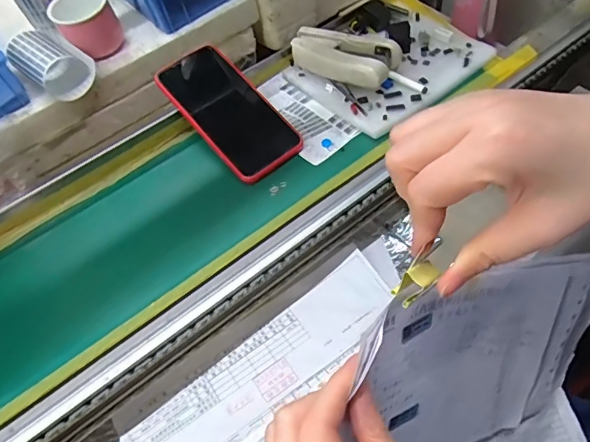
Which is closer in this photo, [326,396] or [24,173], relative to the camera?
[326,396]

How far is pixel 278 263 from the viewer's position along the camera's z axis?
419 mm

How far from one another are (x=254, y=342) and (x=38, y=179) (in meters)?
0.31

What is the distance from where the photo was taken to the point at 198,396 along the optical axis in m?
0.45

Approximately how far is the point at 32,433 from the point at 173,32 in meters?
0.43

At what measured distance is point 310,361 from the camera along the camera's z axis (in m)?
0.46

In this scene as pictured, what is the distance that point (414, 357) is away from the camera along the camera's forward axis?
0.26 meters

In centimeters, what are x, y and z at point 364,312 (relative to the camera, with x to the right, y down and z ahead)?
(7.2, 9.5, 47.9)

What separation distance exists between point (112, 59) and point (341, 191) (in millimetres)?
319

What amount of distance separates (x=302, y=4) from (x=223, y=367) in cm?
45.7

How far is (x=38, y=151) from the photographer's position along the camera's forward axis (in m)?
0.54

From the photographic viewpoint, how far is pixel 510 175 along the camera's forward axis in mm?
179

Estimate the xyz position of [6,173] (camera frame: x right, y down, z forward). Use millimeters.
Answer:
(-316, -53, 532)

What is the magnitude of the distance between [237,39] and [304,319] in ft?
1.22

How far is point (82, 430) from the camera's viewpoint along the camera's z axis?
38.1 centimetres

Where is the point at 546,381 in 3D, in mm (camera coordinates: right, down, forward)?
(204, 130, 365)

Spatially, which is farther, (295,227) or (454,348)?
(295,227)

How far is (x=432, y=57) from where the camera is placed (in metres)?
0.52

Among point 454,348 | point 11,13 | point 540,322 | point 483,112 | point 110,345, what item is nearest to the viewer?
point 483,112

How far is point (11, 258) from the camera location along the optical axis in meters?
0.46

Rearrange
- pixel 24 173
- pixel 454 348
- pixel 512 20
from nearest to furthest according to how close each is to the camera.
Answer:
pixel 454 348
pixel 24 173
pixel 512 20

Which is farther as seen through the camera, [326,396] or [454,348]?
[454,348]

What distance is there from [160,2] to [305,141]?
8.98 inches
